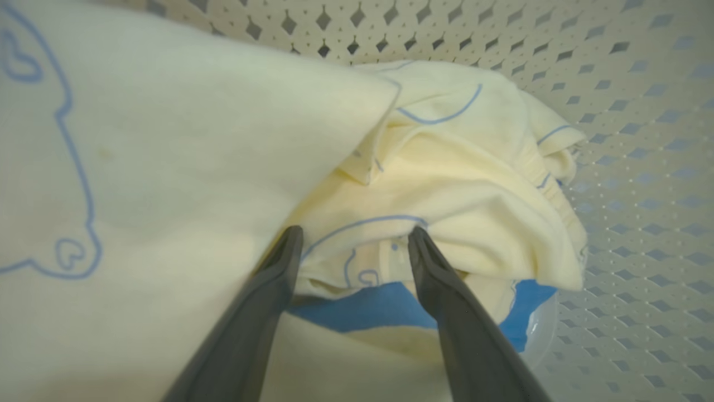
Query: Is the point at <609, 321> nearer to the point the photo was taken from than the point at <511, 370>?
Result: no
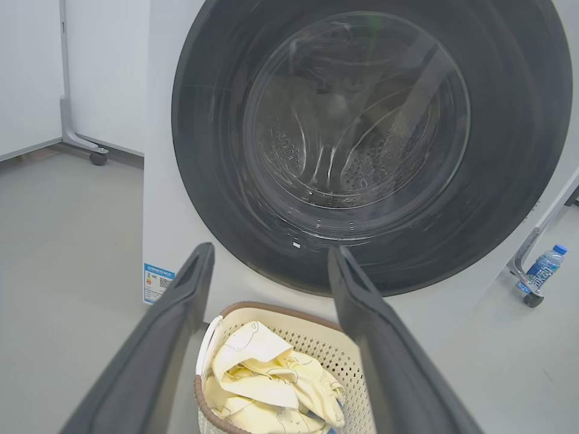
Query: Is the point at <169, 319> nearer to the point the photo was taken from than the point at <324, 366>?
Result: yes
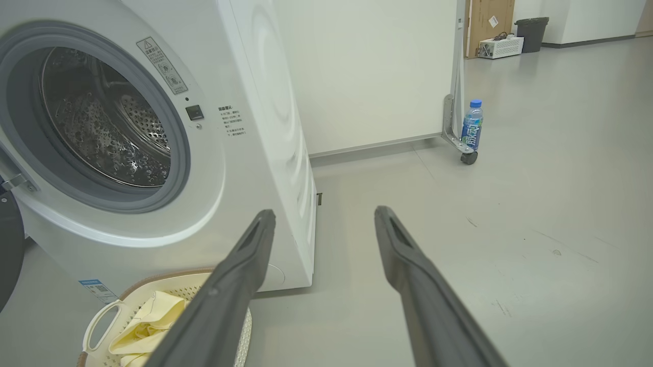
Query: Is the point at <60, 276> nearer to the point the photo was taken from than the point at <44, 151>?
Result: no
